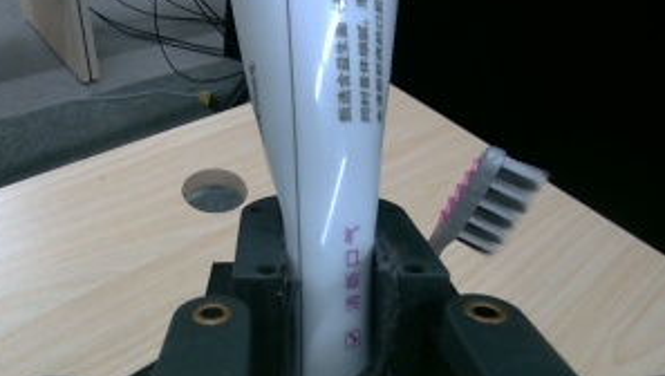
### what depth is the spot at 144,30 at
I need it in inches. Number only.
71.9

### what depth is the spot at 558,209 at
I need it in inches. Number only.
16.7

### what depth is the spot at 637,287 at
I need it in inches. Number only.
14.7

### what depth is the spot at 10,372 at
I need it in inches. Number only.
9.3

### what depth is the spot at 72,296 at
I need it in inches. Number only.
10.9

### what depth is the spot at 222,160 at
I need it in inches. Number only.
15.6

